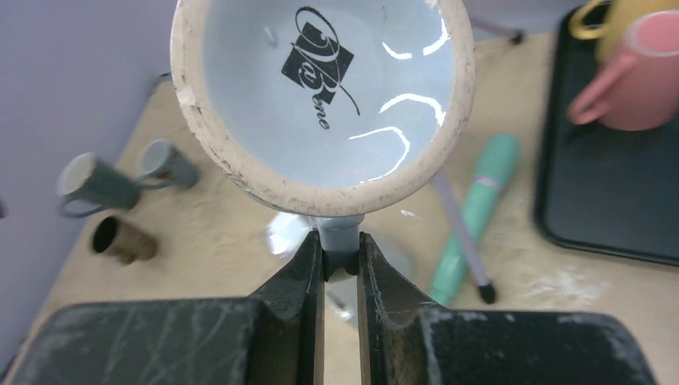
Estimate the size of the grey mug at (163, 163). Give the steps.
Real span ≈ 9.0 cm
Edge pixels: (137, 163), (191, 163)
Span in the image = 191 - 137 = 54 px
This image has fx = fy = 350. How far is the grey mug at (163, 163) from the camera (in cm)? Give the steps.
Distance from the camera = focal length * real span / span in the image = 350 * 9.0 / 54 = 58.3 cm
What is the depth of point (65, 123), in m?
0.746
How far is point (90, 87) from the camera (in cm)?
78.5
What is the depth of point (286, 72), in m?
0.093
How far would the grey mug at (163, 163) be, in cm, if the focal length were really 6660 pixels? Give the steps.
Distance from the camera = focal length * real span / span in the image = 6660 * 9.0 / 54 = 1110.0 cm
